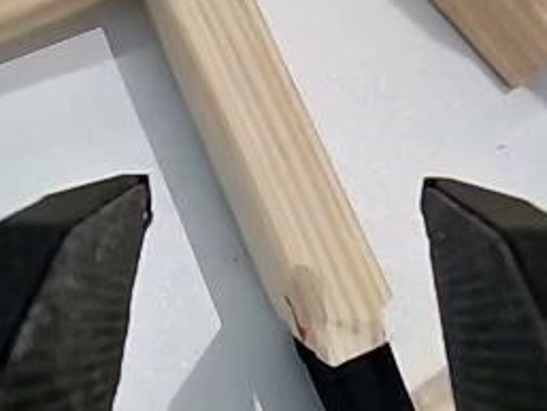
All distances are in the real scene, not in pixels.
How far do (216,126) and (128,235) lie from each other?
58 mm

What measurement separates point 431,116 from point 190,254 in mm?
78

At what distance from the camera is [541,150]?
0.606ft

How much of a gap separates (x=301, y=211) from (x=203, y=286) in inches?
1.41

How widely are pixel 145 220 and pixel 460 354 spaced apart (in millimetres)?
50

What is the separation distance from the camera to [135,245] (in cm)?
9.5

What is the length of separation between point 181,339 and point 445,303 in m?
0.079

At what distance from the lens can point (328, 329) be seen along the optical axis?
0.131 metres

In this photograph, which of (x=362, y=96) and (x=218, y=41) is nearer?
(x=218, y=41)

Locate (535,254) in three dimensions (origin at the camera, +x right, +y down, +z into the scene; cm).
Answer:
(2.8, 0.5, 6.9)

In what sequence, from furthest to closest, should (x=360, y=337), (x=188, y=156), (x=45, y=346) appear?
(x=188, y=156) > (x=360, y=337) > (x=45, y=346)

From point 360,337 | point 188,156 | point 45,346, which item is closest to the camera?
point 45,346

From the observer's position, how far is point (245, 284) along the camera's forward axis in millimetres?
158

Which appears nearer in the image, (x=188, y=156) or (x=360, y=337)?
(x=360, y=337)

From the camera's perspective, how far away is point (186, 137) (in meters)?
0.166

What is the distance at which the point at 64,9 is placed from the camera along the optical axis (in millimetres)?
157

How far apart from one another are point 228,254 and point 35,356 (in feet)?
0.317

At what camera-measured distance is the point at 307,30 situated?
18.0cm

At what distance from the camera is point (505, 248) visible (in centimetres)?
7.0

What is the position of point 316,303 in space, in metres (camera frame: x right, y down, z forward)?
(0.009, 0.020, 0.132)

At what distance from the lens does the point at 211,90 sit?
14.1cm

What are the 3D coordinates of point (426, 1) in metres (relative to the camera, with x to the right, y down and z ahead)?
(0.046, -0.061, 0.189)

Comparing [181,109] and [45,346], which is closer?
[45,346]
